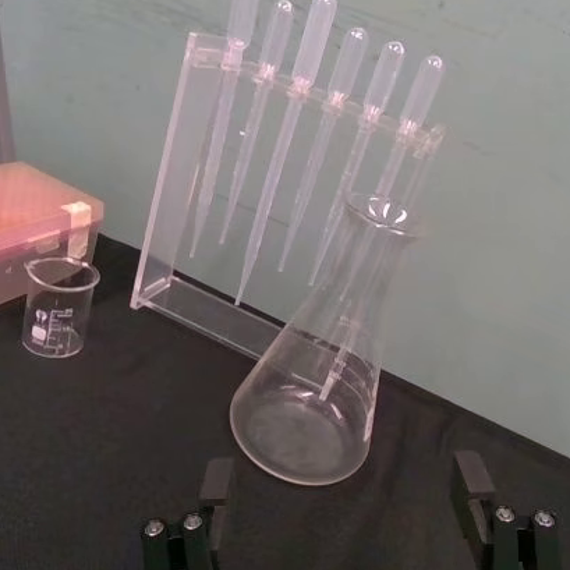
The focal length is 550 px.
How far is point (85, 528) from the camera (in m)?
0.238
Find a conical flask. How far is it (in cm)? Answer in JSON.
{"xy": [301, 411], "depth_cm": 33.4}
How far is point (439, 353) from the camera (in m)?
0.696
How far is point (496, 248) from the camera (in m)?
0.627
